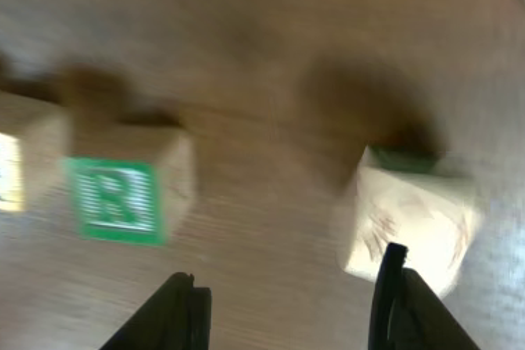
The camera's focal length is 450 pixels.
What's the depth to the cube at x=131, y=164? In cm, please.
13.7 centimetres

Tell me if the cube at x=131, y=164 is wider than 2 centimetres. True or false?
True

